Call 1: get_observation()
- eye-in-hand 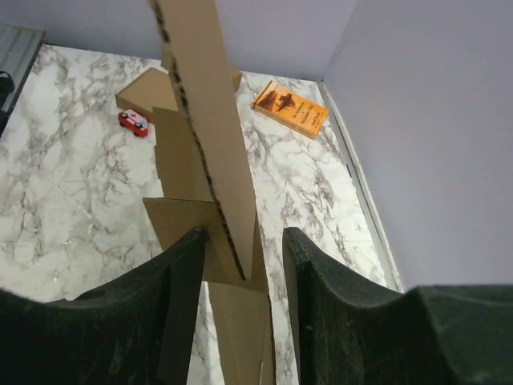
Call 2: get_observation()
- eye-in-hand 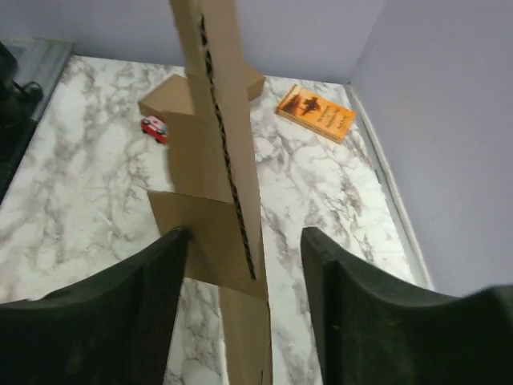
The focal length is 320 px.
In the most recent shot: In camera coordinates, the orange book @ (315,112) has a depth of 759mm.
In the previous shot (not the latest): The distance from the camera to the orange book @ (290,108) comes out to 788mm.
